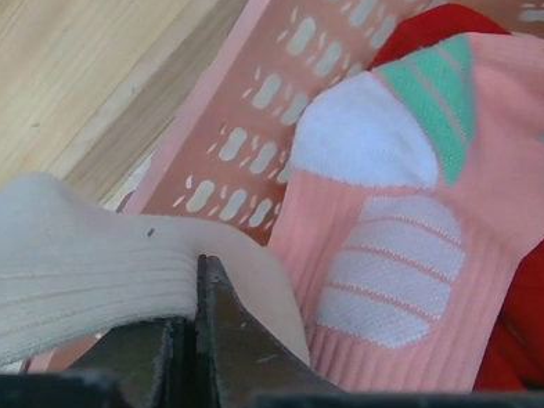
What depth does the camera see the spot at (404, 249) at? Its depth is about 8.1 in.
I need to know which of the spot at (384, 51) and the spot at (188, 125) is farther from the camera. The spot at (384, 51), it's more distant.
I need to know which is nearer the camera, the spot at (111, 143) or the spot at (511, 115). The spot at (511, 115) is in front.
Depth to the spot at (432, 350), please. I'd estimate 7.6 in.
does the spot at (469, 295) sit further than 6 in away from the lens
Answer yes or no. Yes.
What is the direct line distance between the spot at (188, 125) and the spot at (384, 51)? Best guess: 3.7 in.
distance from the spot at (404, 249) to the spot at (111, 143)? About 8.9 in, straight-line.
